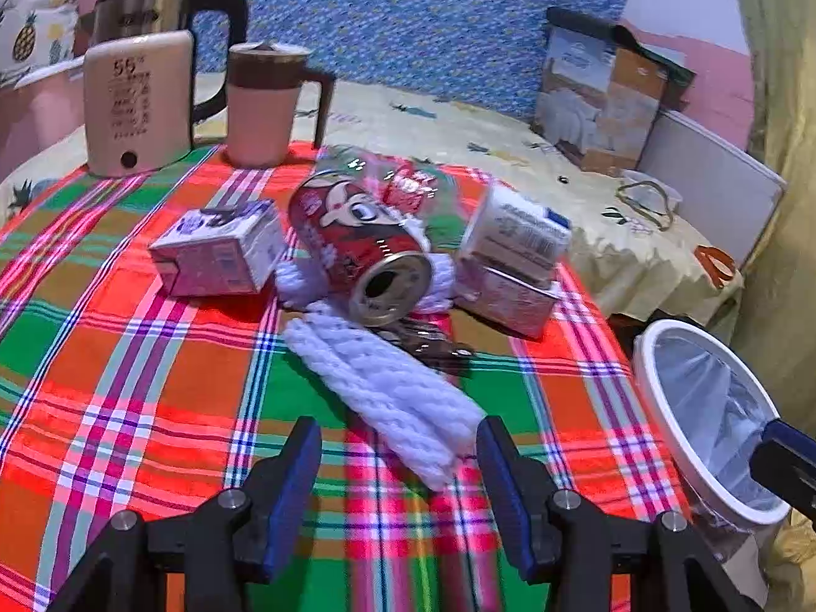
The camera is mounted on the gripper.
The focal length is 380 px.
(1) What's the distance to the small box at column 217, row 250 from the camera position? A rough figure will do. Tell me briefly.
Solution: Somewhere near 18 cm.
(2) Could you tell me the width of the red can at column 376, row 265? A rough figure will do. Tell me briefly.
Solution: The red can at column 376, row 265: about 5 cm.
